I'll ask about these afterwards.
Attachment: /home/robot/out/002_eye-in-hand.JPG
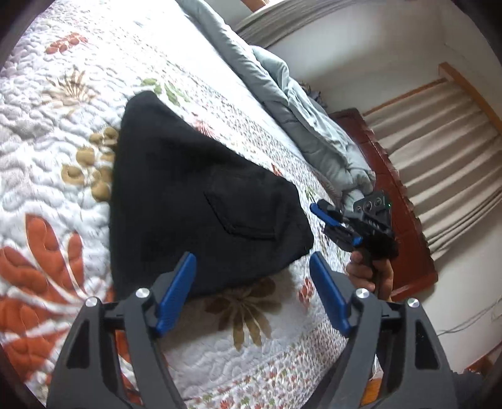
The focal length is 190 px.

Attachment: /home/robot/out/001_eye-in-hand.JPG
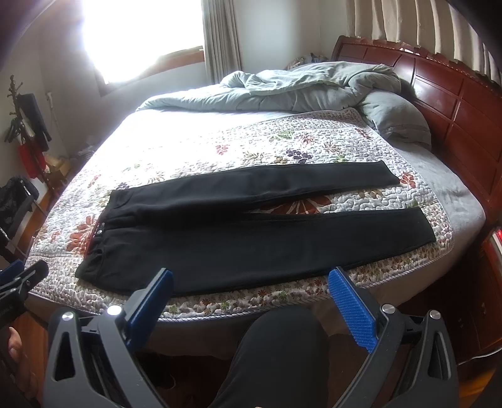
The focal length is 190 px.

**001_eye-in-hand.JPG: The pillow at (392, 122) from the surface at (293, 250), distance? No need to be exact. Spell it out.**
seven hundred forty-eight millimetres

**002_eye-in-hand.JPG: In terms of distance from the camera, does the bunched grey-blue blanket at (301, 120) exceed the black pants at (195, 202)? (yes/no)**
yes

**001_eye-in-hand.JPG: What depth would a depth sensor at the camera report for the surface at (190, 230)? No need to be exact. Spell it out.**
four hundred four millimetres

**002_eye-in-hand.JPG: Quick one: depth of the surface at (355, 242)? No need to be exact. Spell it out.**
two hundred fifty-six millimetres

